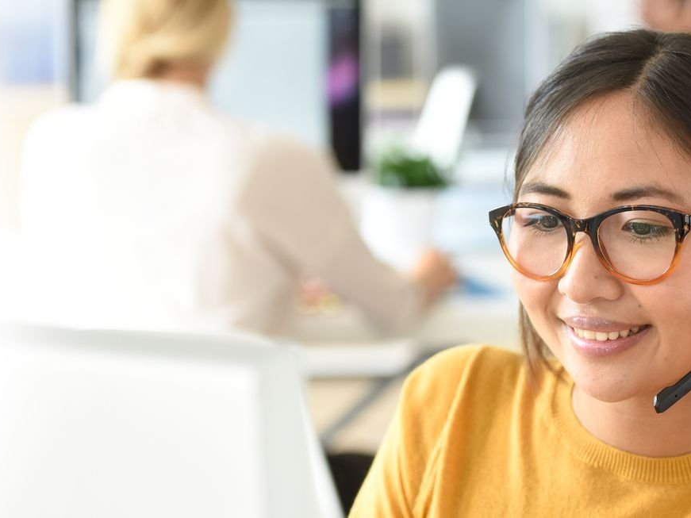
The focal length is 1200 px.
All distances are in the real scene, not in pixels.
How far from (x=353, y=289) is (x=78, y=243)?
1.30 feet

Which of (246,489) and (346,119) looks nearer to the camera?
(246,489)

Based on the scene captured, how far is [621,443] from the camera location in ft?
2.83

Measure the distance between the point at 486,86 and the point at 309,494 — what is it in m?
5.39

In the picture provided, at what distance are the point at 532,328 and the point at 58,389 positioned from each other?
55 cm

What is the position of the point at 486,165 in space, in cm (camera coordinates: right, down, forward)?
(61, -41, 535)

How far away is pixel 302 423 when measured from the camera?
0.43 metres

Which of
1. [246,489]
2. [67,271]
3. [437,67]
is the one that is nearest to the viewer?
[246,489]

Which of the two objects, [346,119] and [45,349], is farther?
[346,119]

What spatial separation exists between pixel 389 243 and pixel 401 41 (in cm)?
341

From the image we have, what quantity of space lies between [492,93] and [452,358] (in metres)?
4.88

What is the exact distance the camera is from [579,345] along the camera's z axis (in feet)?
2.64

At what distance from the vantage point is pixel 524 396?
0.93 m

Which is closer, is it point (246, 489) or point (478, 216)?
point (246, 489)

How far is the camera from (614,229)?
2.52ft

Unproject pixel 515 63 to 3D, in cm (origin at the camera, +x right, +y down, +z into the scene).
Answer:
(80, -93, 577)

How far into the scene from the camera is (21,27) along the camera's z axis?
7.94 ft

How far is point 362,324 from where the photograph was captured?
1.91 meters

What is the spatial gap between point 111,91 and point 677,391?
1095 millimetres

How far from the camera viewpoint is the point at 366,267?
5.59 feet

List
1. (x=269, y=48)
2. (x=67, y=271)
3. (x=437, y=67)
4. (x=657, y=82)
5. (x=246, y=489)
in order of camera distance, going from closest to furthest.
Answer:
(x=246, y=489)
(x=657, y=82)
(x=67, y=271)
(x=269, y=48)
(x=437, y=67)

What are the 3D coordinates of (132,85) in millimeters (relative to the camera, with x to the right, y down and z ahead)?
(-296, -243, 1650)

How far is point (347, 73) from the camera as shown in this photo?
87.9 inches
